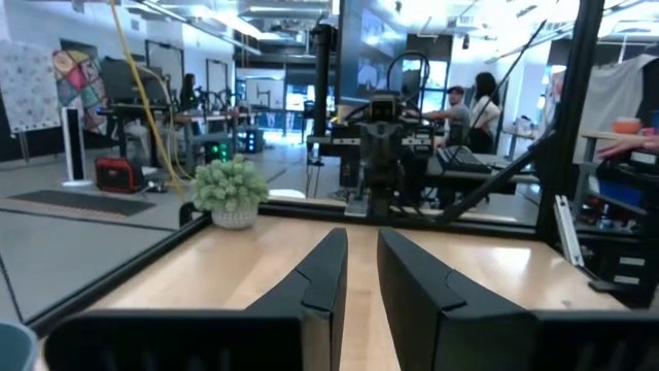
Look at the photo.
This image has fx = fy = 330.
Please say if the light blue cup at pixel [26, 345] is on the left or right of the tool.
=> Left.
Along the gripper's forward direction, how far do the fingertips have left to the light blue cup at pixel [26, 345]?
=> Approx. 53 millimetres.
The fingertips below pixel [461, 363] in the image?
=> No.
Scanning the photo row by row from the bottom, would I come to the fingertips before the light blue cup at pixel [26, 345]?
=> No.
